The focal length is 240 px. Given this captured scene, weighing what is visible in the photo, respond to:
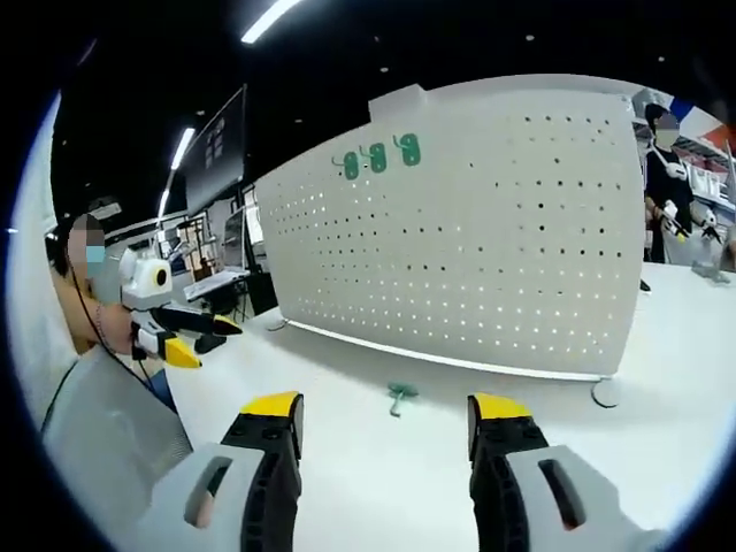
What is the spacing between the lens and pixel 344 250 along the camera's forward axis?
0.406 meters

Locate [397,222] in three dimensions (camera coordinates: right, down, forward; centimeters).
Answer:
(2.2, -8.4, 33.4)

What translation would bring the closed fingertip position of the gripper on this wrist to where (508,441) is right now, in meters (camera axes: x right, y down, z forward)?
(0.031, -0.003, -0.068)

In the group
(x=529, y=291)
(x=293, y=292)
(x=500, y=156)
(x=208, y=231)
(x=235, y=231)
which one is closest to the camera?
(x=500, y=156)

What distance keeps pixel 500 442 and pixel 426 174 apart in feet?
0.975

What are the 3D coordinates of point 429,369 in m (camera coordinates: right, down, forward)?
(0.074, 0.134, 0.353)

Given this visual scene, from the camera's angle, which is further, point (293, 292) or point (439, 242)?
point (293, 292)

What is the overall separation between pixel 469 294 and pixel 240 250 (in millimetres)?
823

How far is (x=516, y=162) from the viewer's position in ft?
0.722

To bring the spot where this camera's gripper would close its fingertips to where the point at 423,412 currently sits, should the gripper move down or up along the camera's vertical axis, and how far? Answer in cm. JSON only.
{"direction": "down", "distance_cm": 10.5}

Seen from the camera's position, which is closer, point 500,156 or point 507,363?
point 500,156

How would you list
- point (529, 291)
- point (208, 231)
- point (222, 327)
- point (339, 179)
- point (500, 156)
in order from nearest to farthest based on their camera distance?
point (500, 156) → point (529, 291) → point (222, 327) → point (339, 179) → point (208, 231)

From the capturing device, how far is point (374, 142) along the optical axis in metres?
0.310

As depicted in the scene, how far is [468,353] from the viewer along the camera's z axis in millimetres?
333

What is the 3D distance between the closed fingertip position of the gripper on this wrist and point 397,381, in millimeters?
229

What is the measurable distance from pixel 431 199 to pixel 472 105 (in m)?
0.138

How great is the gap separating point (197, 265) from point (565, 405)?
531.5 centimetres

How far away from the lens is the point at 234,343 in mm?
514

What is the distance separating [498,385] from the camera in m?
0.285

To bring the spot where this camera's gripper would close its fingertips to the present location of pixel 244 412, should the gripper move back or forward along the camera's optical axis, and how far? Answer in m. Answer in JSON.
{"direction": "back", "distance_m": 0.054}

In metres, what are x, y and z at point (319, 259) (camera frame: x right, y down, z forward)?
(-0.118, -0.045, 0.450)

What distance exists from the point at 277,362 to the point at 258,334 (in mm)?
177

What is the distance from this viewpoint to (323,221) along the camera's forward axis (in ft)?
1.358

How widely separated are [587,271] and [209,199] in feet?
3.564

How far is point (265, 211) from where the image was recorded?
51.5 centimetres

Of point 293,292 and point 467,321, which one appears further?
point 293,292

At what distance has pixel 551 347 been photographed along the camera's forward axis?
0.258 metres
